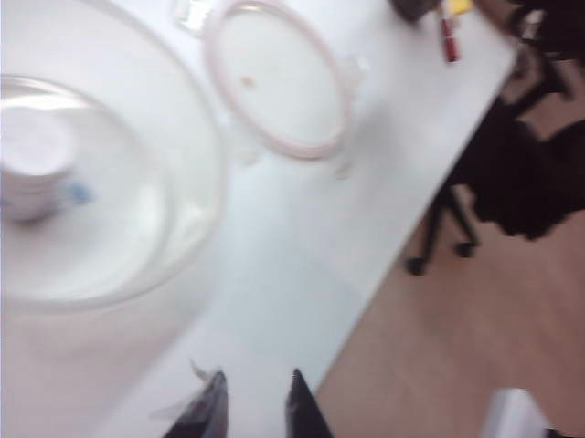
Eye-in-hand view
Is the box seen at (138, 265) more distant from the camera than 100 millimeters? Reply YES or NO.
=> YES.
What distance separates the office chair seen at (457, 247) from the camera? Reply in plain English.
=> In camera coordinates, the office chair seen at (457, 247) has a depth of 1778 millimeters.
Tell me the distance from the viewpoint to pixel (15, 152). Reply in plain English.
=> The distance from the camera to pixel (15, 152) is 164 millimeters.
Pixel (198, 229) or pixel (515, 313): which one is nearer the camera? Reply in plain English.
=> Measured from the camera, the closer of pixel (198, 229) and pixel (515, 313) is pixel (198, 229).
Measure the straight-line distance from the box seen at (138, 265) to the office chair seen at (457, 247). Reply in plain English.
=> Measured in 3D, the distance from the box seen at (138, 265) to the office chair seen at (457, 247) is 1714 millimeters.
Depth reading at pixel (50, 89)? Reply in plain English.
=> Along the camera's viewing axis, pixel (50, 89) is 246 millimeters out.
